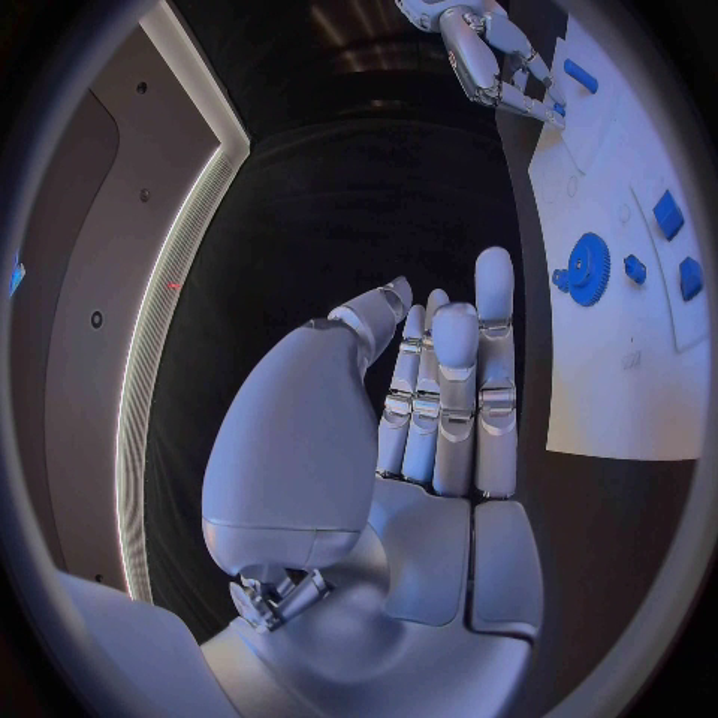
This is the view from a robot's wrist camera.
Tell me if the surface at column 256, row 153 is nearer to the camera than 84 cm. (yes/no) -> No.
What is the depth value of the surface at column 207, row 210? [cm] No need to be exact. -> 97 cm.
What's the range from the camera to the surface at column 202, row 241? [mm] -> 996 mm.
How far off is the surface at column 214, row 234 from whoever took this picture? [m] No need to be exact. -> 0.98 m.
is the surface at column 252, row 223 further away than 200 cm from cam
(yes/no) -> No.
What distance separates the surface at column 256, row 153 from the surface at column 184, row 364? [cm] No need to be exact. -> 128 cm.
